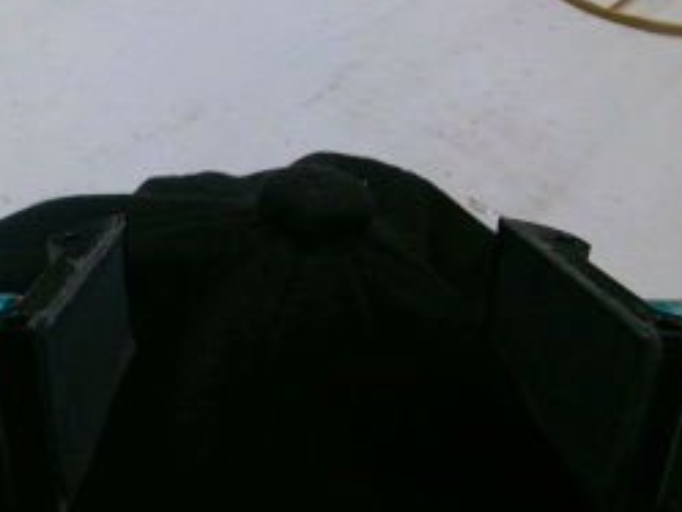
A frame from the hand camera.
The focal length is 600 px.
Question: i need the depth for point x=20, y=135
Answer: Looks like 26.4 centimetres.

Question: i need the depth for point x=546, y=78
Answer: Looks like 33.0 centimetres.

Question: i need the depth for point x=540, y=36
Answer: Looks like 35.8 centimetres.

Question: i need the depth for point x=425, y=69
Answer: Looks like 32.5 centimetres.

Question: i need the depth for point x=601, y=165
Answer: Looks like 28.6 centimetres.

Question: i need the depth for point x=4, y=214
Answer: Looks like 23.2 centimetres.

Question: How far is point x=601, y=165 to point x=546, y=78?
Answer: roughly 7.0 centimetres

